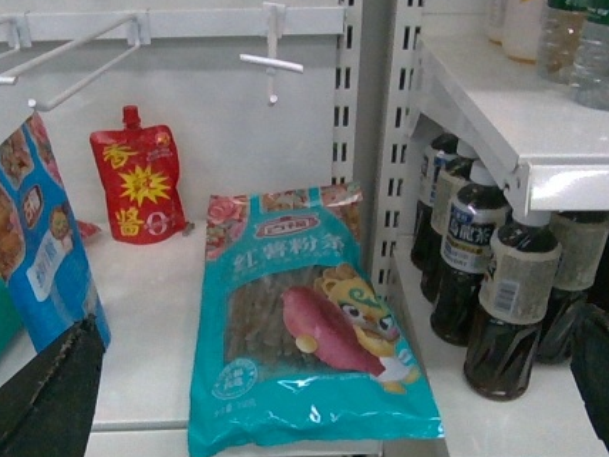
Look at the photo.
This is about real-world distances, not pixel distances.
<question>Determine the distance from the point at column 421, row 225 to the point at column 350, row 0. Tell me briefly.</question>
<answer>It's about 0.289m.</answer>
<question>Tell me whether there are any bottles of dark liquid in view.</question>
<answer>Yes, several bottles of dark liquid stand on the right.</answer>
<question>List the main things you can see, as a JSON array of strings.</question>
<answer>["teal food bag", "red pouch with a cap", "blue package", "bottles of dark liquid", "clear bottles", "white shelves", "metal hooks", "black gripper fingers"]</answer>
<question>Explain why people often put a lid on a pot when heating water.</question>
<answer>A lid traps heat and steam, so the water boils sooner and uses less energy.</answer>
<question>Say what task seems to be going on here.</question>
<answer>The gripper seems to be picking up or placing packaged goods on store shelves.</answer>
<question>What's the distance between the teal snack bag at column 305, row 331 and the point at column 453, row 60? Tell me briefly.</question>
<answer>About 0.303m, straight-line.</answer>
